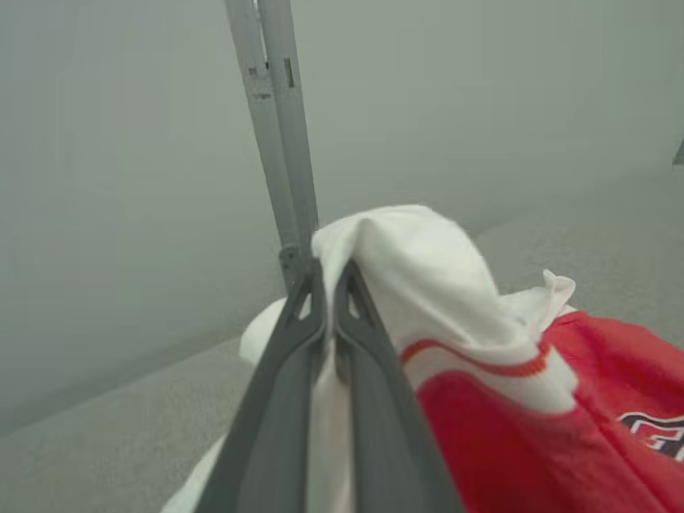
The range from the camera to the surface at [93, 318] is 0.49 meters.
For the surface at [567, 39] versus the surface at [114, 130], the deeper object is the surface at [567, 39].
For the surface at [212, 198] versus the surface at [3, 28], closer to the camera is the surface at [3, 28].
